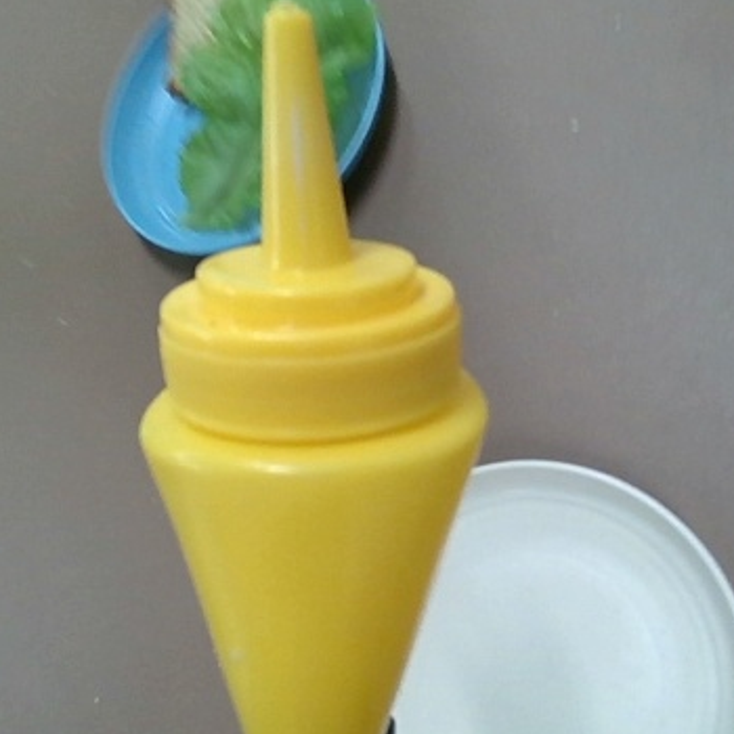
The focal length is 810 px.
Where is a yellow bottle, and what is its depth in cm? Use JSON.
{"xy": [309, 435], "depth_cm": 8.7}
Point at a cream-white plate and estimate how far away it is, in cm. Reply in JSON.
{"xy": [579, 697], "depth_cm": 36.5}
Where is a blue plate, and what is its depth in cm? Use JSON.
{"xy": [147, 128], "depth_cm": 51.8}
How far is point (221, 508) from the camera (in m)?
0.091
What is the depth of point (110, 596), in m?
0.482
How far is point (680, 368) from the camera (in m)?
0.379
